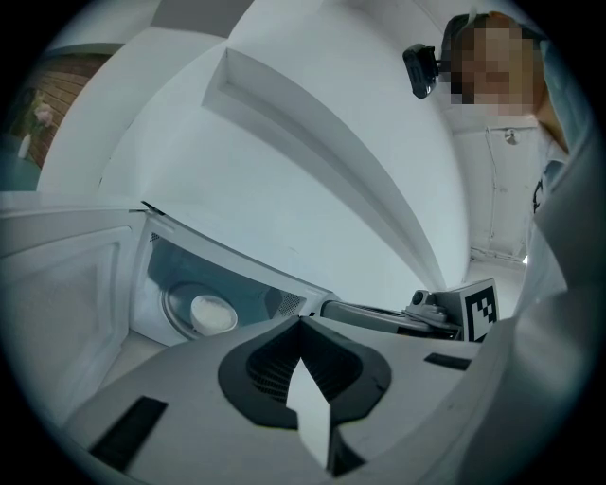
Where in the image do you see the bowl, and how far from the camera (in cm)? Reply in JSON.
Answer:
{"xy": [213, 314], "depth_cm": 24.4}

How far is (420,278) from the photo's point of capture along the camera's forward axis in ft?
3.71

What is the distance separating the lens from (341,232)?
0.62m

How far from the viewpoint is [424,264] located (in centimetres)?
110.5

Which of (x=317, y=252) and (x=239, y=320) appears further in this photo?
(x=317, y=252)

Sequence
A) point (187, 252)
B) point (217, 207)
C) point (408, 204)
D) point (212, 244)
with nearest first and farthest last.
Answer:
point (212, 244) < point (187, 252) < point (217, 207) < point (408, 204)

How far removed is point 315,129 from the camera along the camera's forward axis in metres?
0.45

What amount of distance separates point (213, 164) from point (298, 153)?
301 millimetres

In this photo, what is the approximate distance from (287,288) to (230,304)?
246 mm

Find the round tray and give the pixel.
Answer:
(172,310)

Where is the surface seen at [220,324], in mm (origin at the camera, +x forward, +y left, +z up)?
(232, 159, -161)

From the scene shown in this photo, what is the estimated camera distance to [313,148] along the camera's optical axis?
501mm

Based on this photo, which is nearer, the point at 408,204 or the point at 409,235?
the point at 408,204

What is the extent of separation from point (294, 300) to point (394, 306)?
1.11 meters

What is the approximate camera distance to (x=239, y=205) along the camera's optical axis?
43.7cm

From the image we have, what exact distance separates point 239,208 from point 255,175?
0.407 feet

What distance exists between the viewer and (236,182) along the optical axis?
42.0 cm

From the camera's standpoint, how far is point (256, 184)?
0.45 m

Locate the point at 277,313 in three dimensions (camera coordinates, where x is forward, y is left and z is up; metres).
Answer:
(0.314, 0.057, -0.170)
